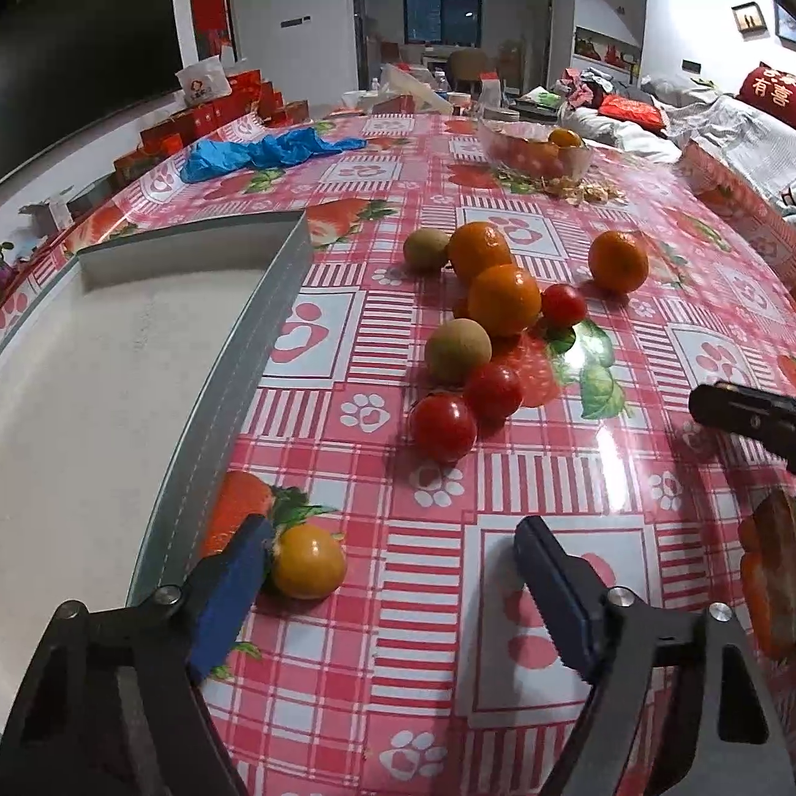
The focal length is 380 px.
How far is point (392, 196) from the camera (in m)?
0.272
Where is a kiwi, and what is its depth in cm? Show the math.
Location: (458, 346)
Opposite edges: (430, 372), (483, 327)
Apparent span = sqrt((483 - 430)**2 + (372 - 327)**2) = 70 px
Physical span ~ 2.8 cm
Depth = focal length * physical span / apparent span = 380 * 2.8 / 70 = 15.2 cm
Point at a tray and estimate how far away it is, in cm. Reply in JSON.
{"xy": [213, 302], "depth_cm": 19.2}
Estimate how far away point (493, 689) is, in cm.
9.1
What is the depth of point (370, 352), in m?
0.168
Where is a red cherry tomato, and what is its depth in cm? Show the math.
Location: (441, 421)
Opposite edges: (425, 398), (460, 458)
Apparent span = sqrt((460 - 425)**2 + (458 - 398)**2) = 69 px
Physical span ~ 2.4 cm
Depth = focal length * physical span / apparent span = 380 * 2.4 / 69 = 13.2 cm
